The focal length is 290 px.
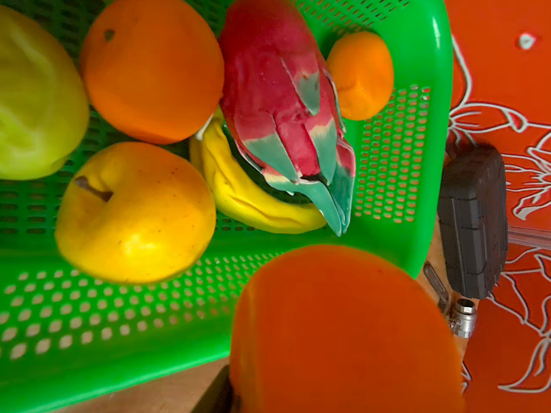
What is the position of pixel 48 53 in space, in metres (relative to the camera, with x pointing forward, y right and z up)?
(0.141, -0.096, 0.061)

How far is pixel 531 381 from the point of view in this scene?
1.856ft

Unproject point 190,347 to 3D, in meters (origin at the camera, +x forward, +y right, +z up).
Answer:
(0.152, -0.041, -0.067)

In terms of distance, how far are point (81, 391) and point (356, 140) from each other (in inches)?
11.78

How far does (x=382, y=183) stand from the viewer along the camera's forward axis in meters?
0.310

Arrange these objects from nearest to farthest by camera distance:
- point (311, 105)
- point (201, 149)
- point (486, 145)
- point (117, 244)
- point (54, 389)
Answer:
point (54, 389), point (117, 244), point (311, 105), point (201, 149), point (486, 145)

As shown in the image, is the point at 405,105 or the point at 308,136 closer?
the point at 308,136

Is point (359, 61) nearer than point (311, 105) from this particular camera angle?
No

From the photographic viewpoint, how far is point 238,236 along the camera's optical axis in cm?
26.8

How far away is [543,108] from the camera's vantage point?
1.140ft

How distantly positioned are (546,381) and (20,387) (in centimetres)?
86.8

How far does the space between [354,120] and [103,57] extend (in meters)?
0.239

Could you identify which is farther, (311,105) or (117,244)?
(311,105)

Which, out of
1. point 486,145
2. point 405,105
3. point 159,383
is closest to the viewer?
point 159,383

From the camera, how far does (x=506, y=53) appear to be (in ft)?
1.024

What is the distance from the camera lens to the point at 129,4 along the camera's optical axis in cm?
15.3

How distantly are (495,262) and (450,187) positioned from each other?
0.193 m

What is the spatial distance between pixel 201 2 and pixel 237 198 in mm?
138

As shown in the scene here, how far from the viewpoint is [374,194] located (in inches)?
12.35

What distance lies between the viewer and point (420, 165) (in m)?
0.278

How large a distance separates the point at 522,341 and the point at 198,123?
0.841m

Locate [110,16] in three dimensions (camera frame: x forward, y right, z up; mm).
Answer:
(156, -78, 86)

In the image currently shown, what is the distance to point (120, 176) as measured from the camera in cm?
15.7
